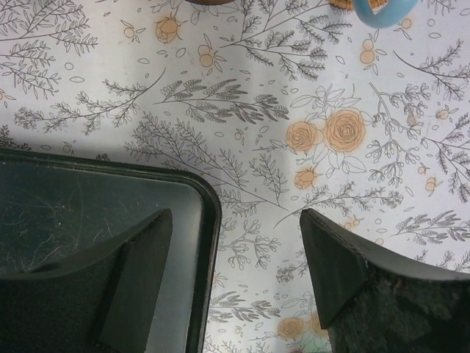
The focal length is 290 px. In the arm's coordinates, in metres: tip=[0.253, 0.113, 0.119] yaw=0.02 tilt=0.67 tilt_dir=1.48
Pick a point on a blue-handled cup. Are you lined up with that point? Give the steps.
Blue-handled cup: pixel (377, 18)
Going straight down, the gripper lands at: (227, 174)
Error right in the image ~ 0.083 m
Error up in the image ~ 0.104 m
Image right, in the arm's axes = (cos(yaw), sin(yaw)) = (cos(0.02), sin(0.02)) = (1.000, 0.020)
Image up, in the arm's axes = (-sin(yaw), cos(yaw)) = (-0.020, 1.000)
Move = error right * image right + error up * image up = 0.083 * (1.000, 0.020) + 0.104 * (-0.020, 1.000) = (0.081, 0.106) m
Goal = tip + move = (0.253, 0.113) + (0.081, 0.106) = (0.334, 0.219) m
Length of the move = sqrt(0.081**2 + 0.106**2) = 0.133 m
Lined up (within 0.02 m)? 0.133 >= 0.02, so no
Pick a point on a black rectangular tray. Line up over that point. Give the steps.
Black rectangular tray: pixel (85, 201)
Going straight down, the gripper lands at: (227, 174)
Error right in the image ~ -0.126 m
Error up in the image ~ -0.021 m
Image right, in the arm's axes = (cos(yaw), sin(yaw)) = (cos(0.02), sin(0.02)) = (1.000, 0.020)
Image up, in the arm's axes = (-sin(yaw), cos(yaw)) = (-0.020, 1.000)
Move = error right * image right + error up * image up = -0.126 * (1.000, 0.020) + (-0.021) * (-0.020, 1.000) = (-0.126, -0.024) m
Goal = tip + move = (0.253, 0.113) + (-0.126, -0.024) = (0.127, 0.089) m
Length of the move = sqrt((-0.126)**2 + (-0.024)**2) = 0.128 m
Lined up already (within 0.02 m)? 0.128 >= 0.02, so no
